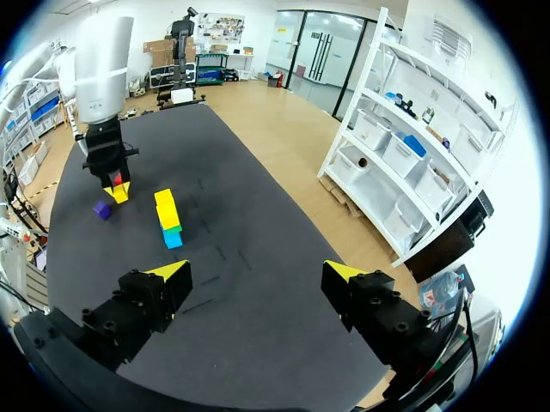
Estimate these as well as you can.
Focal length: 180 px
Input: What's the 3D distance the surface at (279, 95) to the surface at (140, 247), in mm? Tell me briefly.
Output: About 3587 mm apart.
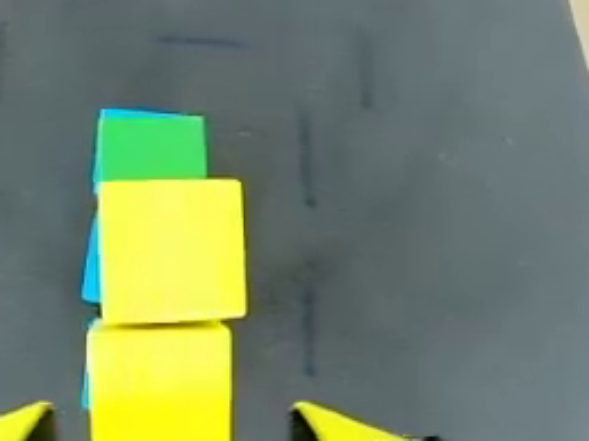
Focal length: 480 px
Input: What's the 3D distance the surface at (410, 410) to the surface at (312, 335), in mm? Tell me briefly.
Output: About 63 mm apart.
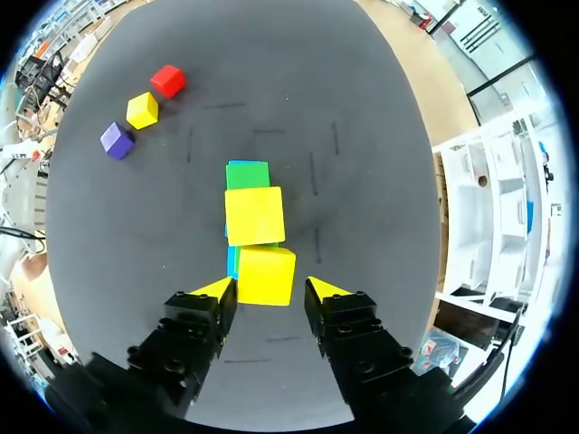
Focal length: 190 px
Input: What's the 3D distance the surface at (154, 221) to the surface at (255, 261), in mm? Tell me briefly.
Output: About 143 mm apart.
